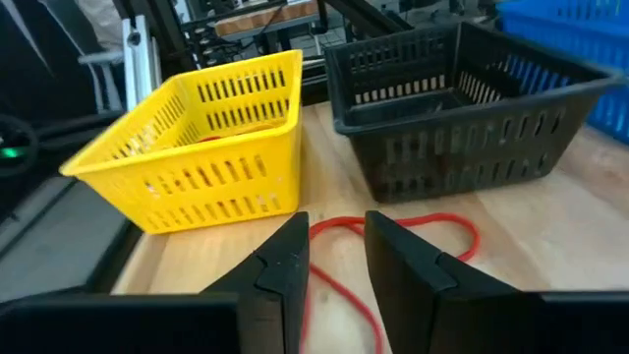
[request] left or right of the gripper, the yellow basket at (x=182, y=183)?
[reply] Left
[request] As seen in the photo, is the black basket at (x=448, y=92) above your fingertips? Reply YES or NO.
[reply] YES
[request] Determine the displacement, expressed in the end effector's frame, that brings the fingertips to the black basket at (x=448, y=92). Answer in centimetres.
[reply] Right by 9.8 centimetres; up by 2.7 centimetres; forward by 16.8 centimetres
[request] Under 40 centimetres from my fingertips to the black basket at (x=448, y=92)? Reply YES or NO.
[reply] YES
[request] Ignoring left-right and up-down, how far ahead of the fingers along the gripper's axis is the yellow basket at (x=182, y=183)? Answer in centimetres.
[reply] 4.5 centimetres
